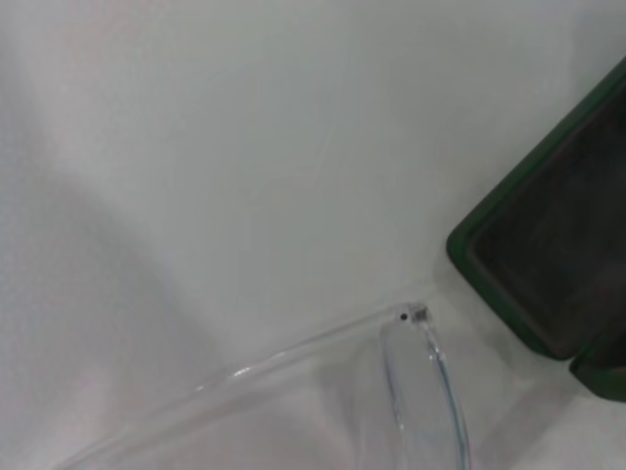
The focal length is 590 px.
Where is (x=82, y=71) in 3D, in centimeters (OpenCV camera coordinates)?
(-8.2, -5.7, 20.7)

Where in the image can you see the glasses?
[423, 365]

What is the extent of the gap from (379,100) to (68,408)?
0.523 ft

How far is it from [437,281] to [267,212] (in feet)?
0.239

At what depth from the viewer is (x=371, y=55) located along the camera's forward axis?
0.751 ft

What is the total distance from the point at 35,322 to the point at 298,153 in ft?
0.360

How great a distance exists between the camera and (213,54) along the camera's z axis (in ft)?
0.708

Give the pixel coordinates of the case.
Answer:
[548,257]

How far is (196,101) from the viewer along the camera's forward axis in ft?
0.704

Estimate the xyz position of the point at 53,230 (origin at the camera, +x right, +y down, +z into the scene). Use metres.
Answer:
(-0.092, -0.002, 0.206)

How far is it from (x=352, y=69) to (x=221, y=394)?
0.132 m

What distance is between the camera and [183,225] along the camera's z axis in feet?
0.703

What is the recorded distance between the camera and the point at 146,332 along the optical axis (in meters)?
0.212

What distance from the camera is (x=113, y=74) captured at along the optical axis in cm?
20.9

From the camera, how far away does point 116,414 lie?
0.211 meters

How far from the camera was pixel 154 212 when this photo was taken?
8.34 inches
